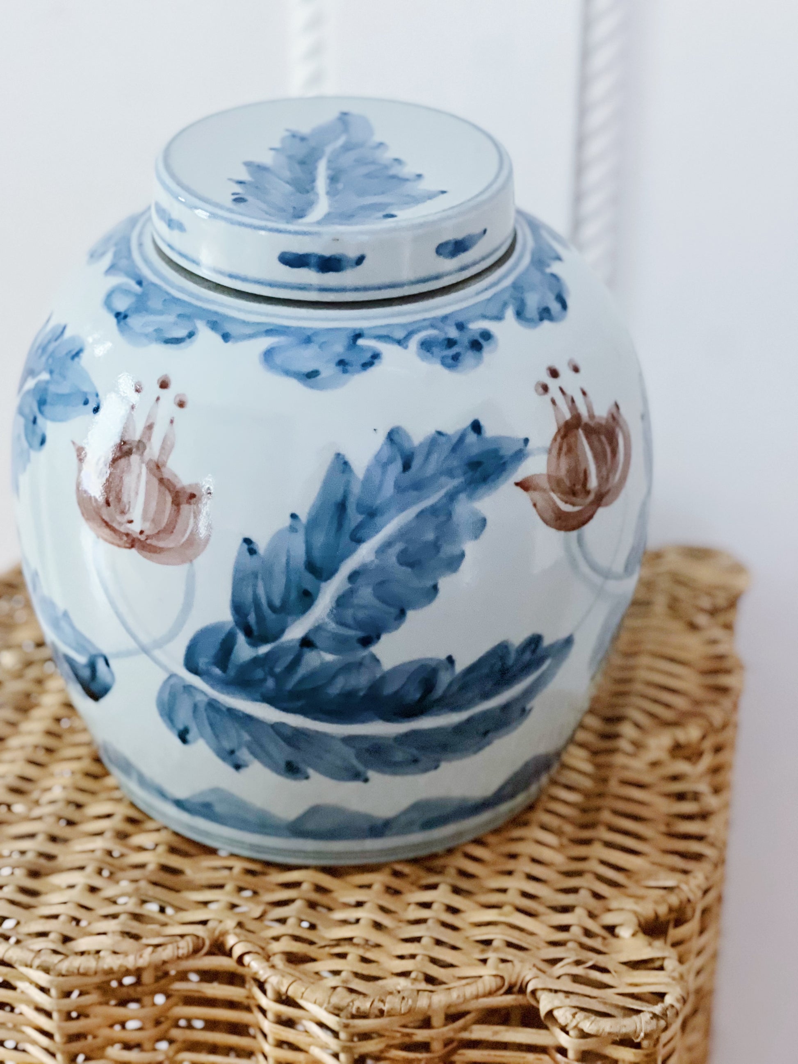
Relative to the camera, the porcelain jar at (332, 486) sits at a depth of 21.5 in.
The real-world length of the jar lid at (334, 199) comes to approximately 4.3 in.
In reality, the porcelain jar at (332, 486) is 7.6 in wide.
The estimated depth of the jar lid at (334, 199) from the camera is 22.9 in.
